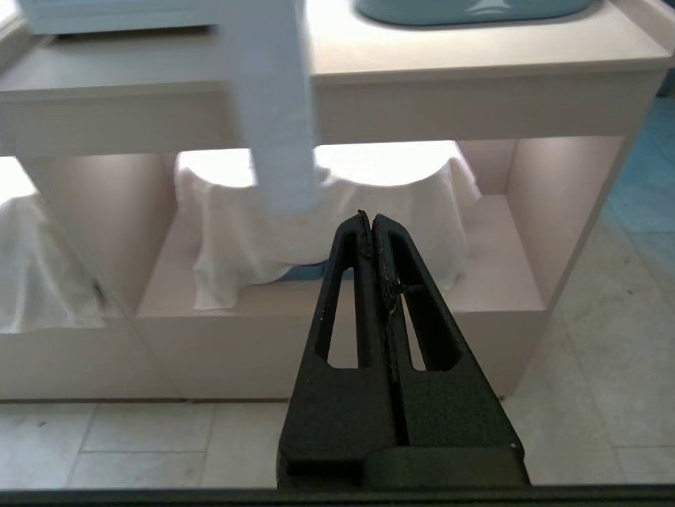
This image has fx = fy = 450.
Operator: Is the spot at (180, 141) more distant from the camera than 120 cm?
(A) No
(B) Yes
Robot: A
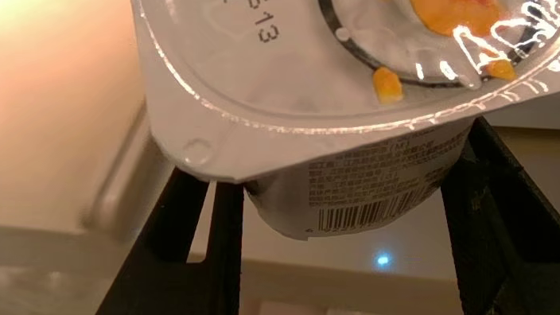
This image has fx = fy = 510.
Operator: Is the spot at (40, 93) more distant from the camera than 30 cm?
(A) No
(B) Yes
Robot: B
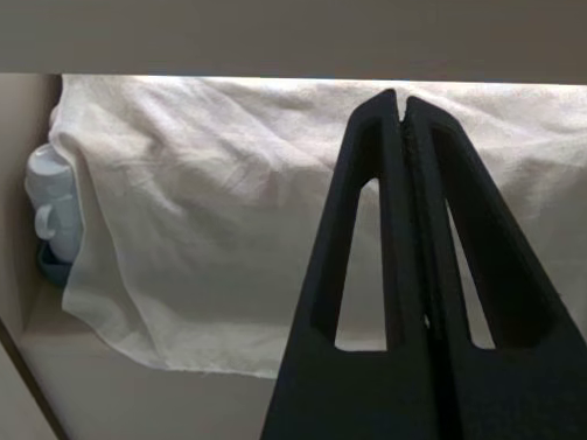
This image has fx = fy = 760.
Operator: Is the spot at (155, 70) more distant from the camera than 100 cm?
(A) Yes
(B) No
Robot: B
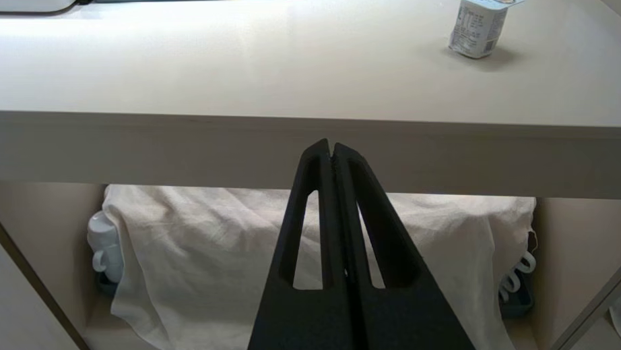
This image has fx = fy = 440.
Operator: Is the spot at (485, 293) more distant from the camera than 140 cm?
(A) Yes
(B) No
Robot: B
